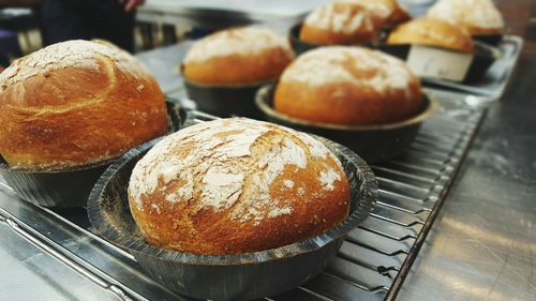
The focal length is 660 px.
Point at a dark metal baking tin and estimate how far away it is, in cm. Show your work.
Pixel: (225, 266)
Endpoints: (97, 229), (341, 242)
Span in pixels = √((341 - 97)² + (242 - 229)²) = 244 px
Actual span ≈ 19.1 cm
Distance from the camera = focal length × actual span / span in pixels = 660 × 19.1 / 244 = 51.7 cm
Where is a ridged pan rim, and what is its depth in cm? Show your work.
Pixel: (236, 258)
Endpoints: (92, 224), (373, 207)
Span in pixels = √((373 - 92)² + (224 - 207)²) = 282 px
Actual span ≈ 22.4 cm
Distance from the camera = focal length × actual span / span in pixels = 660 × 22.4 / 282 = 52.4 cm
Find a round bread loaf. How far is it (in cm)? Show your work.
Pixel: (236, 187)
Endpoints: (129, 194), (347, 183)
Span in pixels = √((347 - 129)² + (194 - 183)²) = 218 px
Actual span ≈ 18.0 cm
Distance from the camera = focal length × actual span / span in pixels = 660 × 18.0 / 218 = 54.5 cm
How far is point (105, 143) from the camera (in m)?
0.645
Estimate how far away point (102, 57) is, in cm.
66.1
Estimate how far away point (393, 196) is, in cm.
68.7
